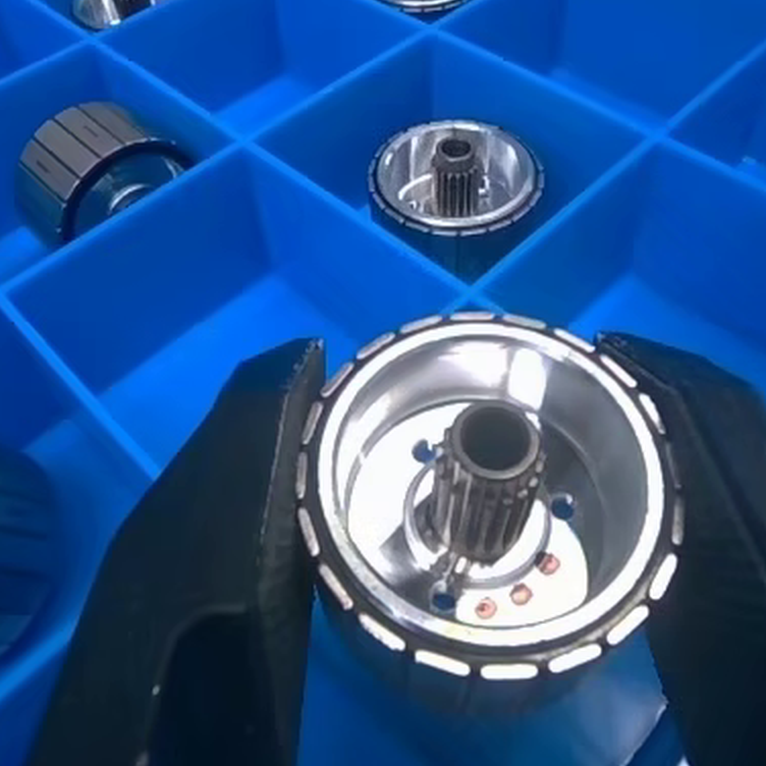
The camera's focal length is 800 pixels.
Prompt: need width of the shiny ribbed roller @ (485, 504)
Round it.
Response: 0.04 m.

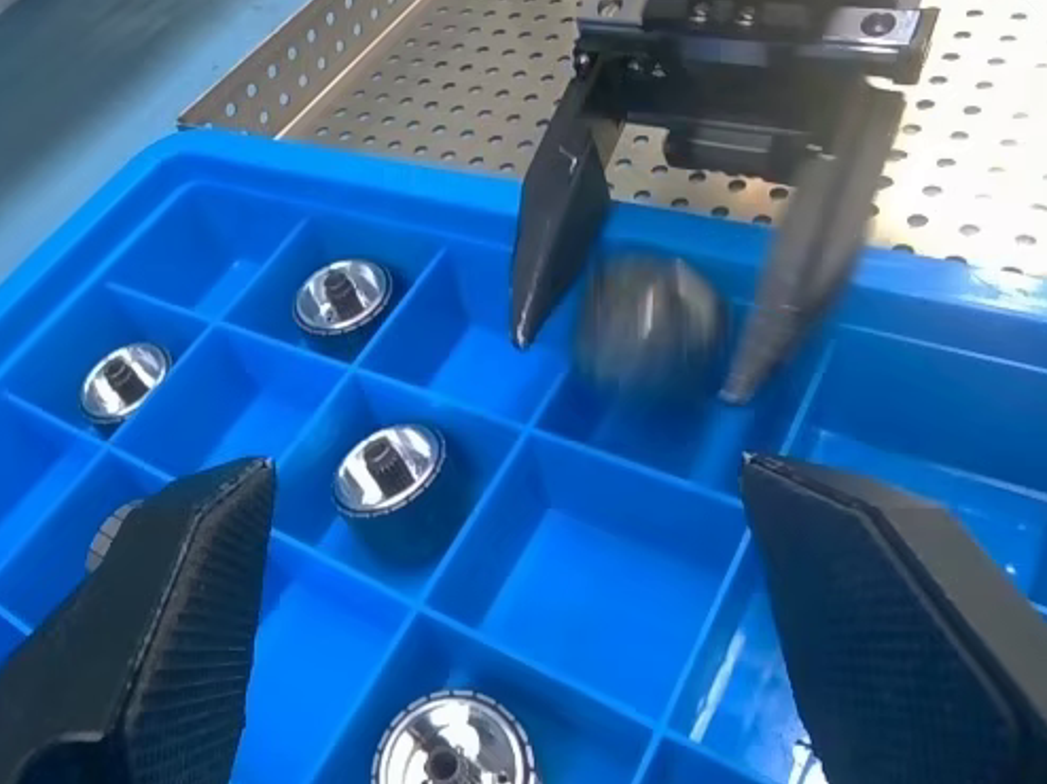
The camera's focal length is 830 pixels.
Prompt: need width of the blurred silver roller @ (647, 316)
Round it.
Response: 0.04 m.

